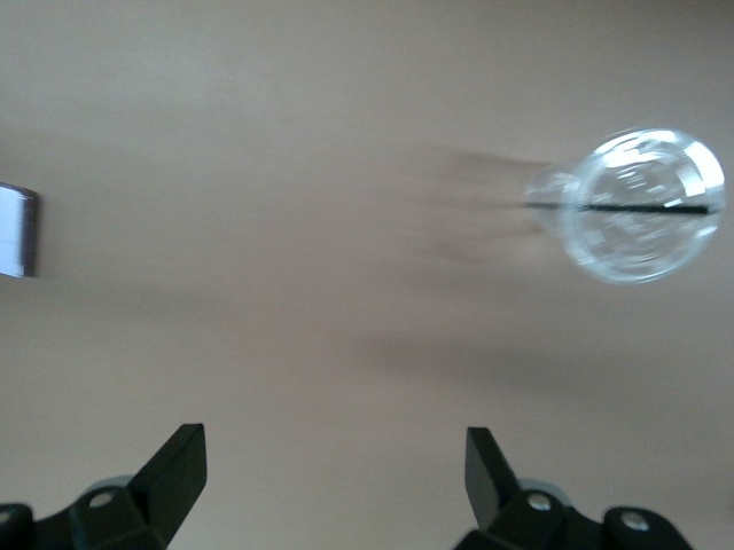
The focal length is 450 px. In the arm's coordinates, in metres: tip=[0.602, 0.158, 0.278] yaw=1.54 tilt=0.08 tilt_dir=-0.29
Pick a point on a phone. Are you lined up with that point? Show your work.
Phone: pixel (18, 203)
Going straight down, the gripper lands at: (362, 281)
Error right in the picture: about -0.316 m
Error up in the picture: about 0.082 m
Picture right, in the arm's axes = (cos(yaw), sin(yaw)) = (cos(1.54), sin(1.54)) = (0.031, 1.000)
Picture up, in the arm's axes = (-sin(yaw), cos(yaw)) = (-1.000, 0.031)
Move = error right * picture right + error up * picture up = -0.316 * (0.031, 1.000) + 0.082 * (-1.000, 0.031) = (-0.092, -0.313) m
Goal = tip + move = (0.602, 0.158) + (-0.092, -0.313) = (0.510, -0.155) m
Distance to move = sqrt((-0.092)^2 + (-0.313)^2) = 0.326 m
Lined up (within 0.02 m)? 0.326 >= 0.02, so no
